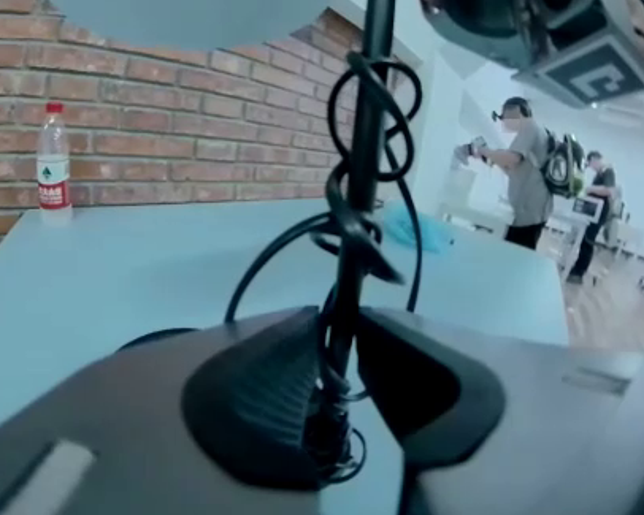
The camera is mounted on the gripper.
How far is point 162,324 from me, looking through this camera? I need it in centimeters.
25.2

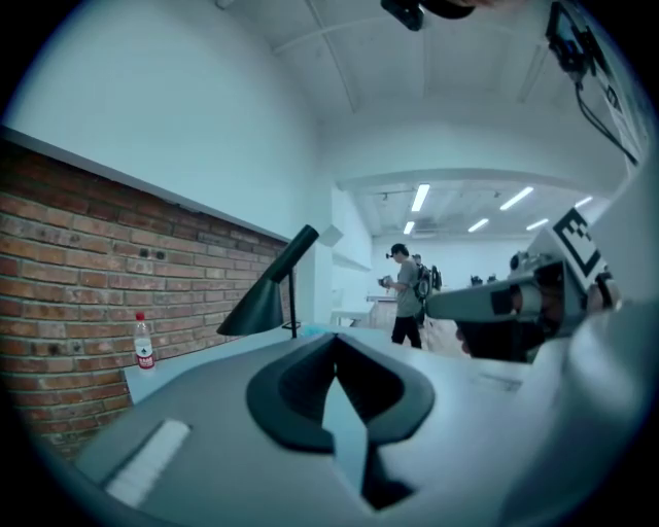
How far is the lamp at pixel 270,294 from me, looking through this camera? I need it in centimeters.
30.8

